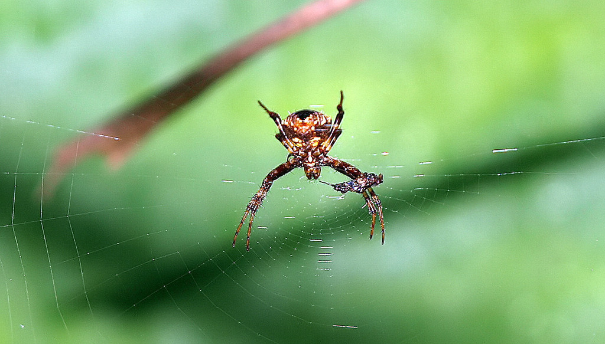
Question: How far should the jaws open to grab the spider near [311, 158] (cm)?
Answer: 2.2

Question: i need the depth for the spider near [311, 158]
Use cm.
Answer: 9.9

